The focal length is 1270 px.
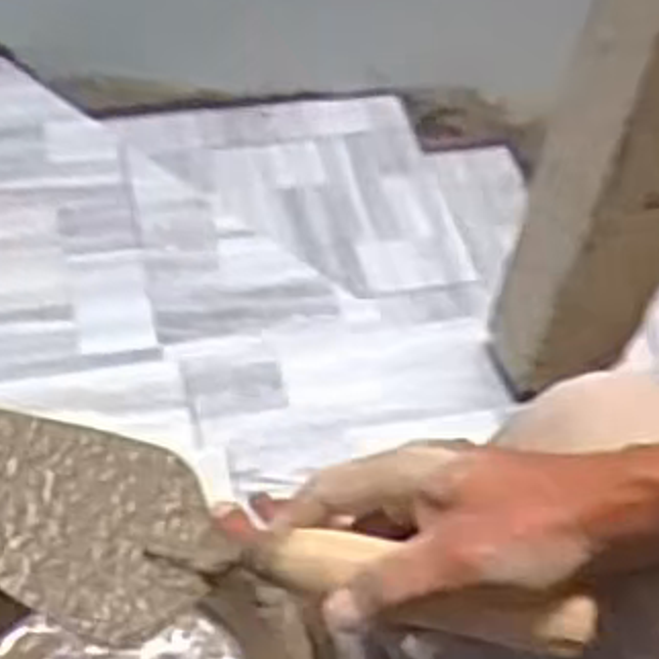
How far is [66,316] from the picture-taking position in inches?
72.27

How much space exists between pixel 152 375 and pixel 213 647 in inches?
30.41

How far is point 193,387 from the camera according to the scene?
61.37 inches

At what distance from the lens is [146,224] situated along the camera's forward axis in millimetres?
1977

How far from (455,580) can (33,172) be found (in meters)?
1.655

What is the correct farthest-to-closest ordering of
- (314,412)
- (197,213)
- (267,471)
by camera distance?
(197,213) > (314,412) > (267,471)

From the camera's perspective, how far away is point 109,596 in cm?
49.6

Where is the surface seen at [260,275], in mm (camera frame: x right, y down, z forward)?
(-107, -84, 1973)

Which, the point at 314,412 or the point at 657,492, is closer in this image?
the point at 657,492

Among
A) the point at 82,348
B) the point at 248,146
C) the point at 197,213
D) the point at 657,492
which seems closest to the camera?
the point at 657,492

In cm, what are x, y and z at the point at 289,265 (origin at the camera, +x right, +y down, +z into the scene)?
(-6.3, -10.1, 199.1)

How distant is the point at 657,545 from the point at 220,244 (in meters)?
1.571

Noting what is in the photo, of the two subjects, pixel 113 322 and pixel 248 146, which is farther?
pixel 248 146

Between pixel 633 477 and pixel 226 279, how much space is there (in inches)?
59.86

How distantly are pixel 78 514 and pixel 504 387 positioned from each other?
113.8 centimetres

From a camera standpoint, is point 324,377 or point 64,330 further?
point 64,330

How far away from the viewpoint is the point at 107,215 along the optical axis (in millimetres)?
1962

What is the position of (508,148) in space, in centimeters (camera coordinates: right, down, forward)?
(38.9, -39.5, 282.6)

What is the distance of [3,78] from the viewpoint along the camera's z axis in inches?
80.51

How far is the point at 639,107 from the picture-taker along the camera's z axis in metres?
1.238

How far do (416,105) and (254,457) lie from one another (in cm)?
147.9

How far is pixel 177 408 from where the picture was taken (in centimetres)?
155.7

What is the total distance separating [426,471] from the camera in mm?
484
